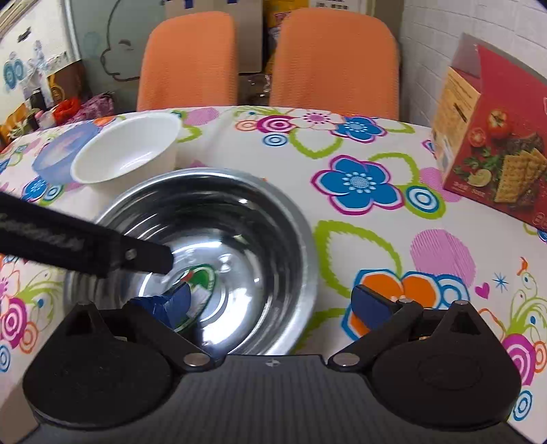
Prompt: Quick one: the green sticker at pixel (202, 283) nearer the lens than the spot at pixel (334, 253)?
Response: Yep.

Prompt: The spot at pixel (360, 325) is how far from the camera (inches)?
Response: 5.6

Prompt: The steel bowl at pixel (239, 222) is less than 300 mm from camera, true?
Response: Yep.

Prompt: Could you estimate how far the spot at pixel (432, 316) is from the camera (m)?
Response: 0.077

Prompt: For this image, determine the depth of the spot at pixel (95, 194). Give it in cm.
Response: 22.5

